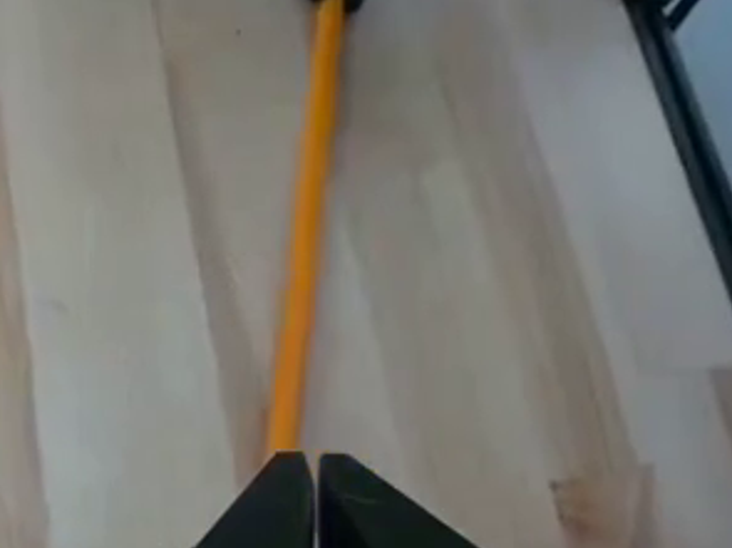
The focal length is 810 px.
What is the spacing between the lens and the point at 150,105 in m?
0.222

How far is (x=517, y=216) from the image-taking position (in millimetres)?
265

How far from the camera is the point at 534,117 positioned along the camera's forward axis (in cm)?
28.8

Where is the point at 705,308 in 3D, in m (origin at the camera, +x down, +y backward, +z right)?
(0.012, -0.286, 0.111)

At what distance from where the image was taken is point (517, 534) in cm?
21.8

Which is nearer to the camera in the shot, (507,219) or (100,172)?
(100,172)

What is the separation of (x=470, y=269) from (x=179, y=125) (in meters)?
0.095

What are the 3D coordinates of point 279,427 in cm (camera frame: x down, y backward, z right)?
(3.7, -19.2, -2.1)

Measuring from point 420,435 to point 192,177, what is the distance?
93mm

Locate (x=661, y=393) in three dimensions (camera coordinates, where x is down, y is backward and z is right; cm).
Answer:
(3.7, -26.1, 9.0)

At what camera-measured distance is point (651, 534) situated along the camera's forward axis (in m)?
0.237

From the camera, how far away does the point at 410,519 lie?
8.3 cm

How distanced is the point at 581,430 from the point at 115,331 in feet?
0.450

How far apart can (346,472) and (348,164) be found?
157 mm

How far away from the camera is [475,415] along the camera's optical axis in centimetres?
22.7

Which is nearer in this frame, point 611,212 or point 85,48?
point 85,48

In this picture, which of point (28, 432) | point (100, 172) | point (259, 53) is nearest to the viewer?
point (28, 432)

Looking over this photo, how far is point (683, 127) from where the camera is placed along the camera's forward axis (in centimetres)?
31.2

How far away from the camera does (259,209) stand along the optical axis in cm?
22.4

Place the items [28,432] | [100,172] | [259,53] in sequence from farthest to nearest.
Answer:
1. [259,53]
2. [100,172]
3. [28,432]

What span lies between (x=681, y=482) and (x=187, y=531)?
152mm

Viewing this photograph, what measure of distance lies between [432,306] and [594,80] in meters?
0.124
